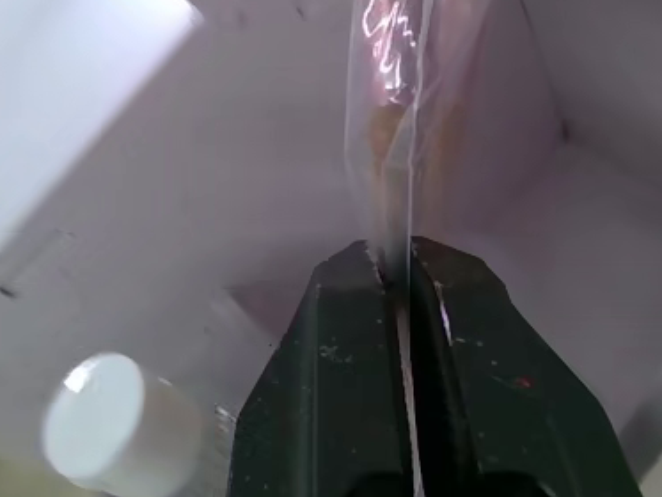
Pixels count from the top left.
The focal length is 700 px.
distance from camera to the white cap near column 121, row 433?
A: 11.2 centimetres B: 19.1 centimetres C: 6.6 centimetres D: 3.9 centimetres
A: 11.2 centimetres
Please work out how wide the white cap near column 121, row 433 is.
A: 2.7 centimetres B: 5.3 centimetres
A: 2.7 centimetres
